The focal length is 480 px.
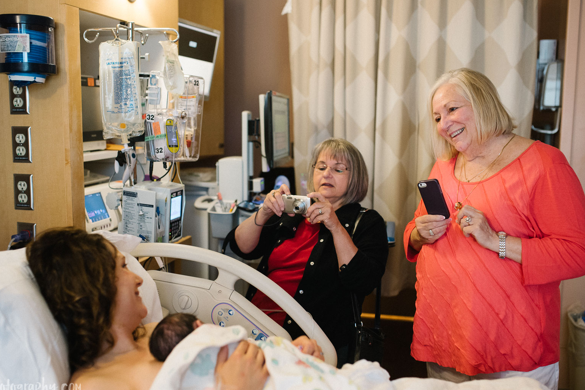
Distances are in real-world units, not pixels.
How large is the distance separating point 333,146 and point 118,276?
107 cm

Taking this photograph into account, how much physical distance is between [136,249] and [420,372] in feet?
6.42

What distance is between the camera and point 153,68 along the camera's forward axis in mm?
2208

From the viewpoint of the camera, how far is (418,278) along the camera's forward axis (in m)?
1.76

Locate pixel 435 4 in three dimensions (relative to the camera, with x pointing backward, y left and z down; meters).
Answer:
(-2.80, -0.82, -1.09)

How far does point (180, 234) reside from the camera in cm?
207

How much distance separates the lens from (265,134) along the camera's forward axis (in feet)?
8.50

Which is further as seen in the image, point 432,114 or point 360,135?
point 360,135

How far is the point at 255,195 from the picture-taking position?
9.35 ft

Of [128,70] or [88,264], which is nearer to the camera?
[88,264]

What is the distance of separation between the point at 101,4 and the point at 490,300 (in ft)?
5.79

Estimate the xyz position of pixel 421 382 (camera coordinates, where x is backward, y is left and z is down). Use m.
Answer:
(-1.18, -0.31, 0.46)

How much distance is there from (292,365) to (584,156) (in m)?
2.08

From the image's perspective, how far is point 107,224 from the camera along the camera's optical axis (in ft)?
7.10

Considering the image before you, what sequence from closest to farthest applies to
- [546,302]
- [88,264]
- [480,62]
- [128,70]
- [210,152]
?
[88,264] < [546,302] < [128,70] < [480,62] < [210,152]

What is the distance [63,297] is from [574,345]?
2355 millimetres

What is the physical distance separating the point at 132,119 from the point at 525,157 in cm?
138

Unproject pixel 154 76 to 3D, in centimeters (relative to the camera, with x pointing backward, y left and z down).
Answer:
(-192, 55, -47)

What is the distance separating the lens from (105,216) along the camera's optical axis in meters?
2.16

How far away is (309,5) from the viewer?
297 cm

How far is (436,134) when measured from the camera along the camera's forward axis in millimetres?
1734

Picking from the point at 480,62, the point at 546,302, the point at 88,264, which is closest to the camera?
the point at 88,264

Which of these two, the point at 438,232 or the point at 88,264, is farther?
the point at 438,232
